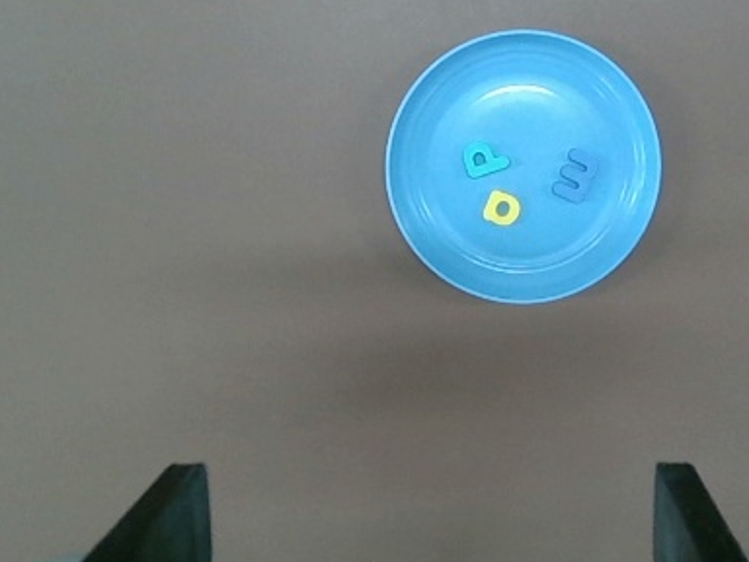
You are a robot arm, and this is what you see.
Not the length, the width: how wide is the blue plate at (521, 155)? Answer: Close to 7.7 in.
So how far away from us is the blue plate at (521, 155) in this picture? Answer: About 22.0 in from the camera.
